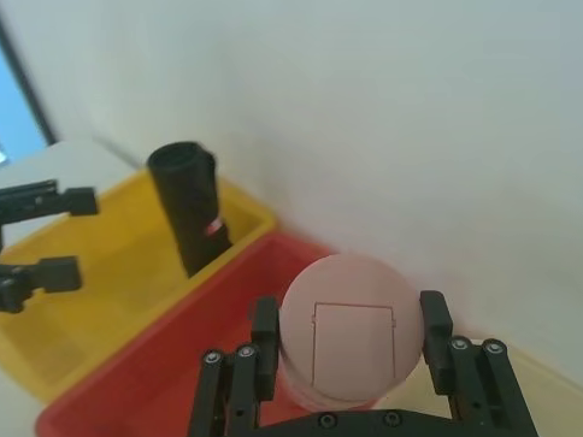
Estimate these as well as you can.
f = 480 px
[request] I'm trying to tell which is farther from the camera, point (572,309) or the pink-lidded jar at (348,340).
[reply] point (572,309)
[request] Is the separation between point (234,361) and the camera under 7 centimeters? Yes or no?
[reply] No.
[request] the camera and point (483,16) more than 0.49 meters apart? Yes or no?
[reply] No.
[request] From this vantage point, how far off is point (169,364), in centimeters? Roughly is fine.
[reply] 40
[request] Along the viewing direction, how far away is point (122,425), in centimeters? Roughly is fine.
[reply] 38
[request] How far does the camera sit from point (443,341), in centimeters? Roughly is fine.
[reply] 15
